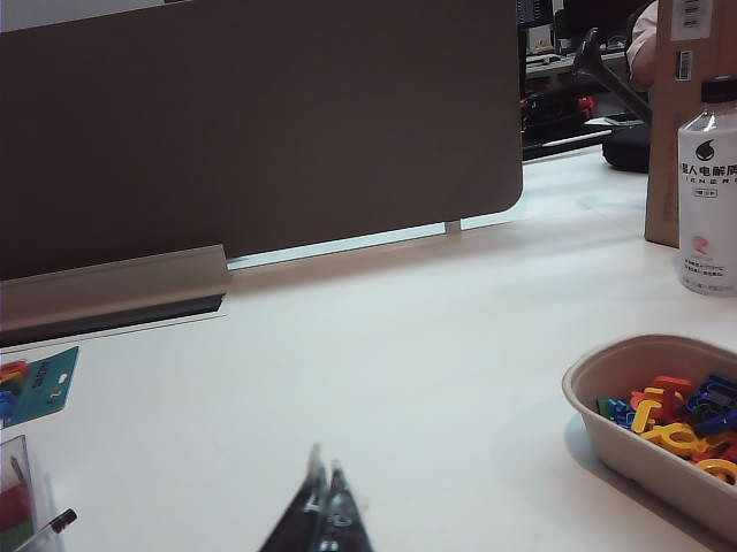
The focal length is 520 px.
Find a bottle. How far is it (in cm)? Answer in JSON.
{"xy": [707, 190], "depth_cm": 44.6}
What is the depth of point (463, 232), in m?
0.750
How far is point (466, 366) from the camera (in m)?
0.441
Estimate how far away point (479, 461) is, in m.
0.339
